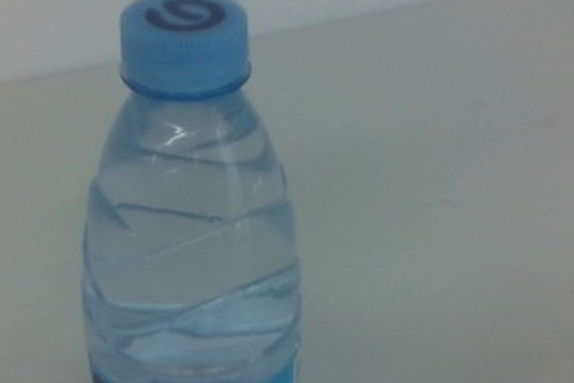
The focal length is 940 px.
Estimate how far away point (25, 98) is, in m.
0.568
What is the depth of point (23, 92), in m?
0.576
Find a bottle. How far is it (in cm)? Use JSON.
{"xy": [192, 269], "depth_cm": 24.8}
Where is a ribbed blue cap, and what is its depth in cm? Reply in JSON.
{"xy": [184, 28], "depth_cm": 22.7}
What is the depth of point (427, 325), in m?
0.392
